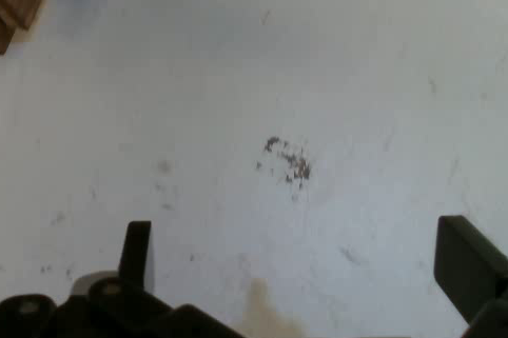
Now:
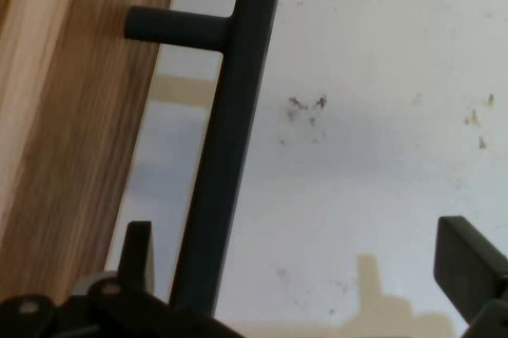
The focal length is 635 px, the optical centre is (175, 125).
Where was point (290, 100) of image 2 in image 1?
out of view
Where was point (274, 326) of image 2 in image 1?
out of view
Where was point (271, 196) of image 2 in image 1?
out of view
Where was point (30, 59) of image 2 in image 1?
out of view
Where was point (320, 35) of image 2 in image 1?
out of view
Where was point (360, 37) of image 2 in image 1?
out of view
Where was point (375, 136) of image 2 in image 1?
out of view
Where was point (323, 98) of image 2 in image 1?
out of view
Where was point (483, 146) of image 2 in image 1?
out of view
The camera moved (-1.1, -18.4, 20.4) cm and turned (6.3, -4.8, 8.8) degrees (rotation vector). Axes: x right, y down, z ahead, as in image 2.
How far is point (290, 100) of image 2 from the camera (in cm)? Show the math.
Same point in image 1: out of view, so can't triangulate
Depth: about 30.0 cm
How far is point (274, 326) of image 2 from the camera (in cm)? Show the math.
Same point in image 1: out of view, so can't triangulate
Depth: about 27.1 cm
